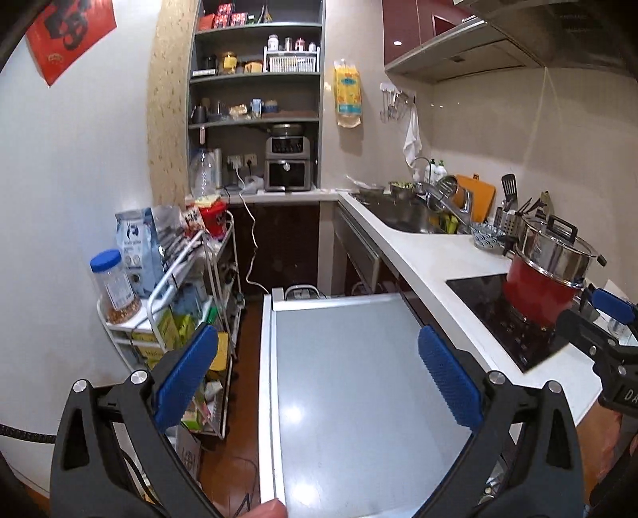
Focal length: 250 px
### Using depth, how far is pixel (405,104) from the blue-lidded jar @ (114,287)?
Approx. 1.602 m.

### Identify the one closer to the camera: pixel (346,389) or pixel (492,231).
Pixel (346,389).

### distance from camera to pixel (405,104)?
Approx. 1.182 m.

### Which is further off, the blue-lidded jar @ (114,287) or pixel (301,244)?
Pixel (301,244).

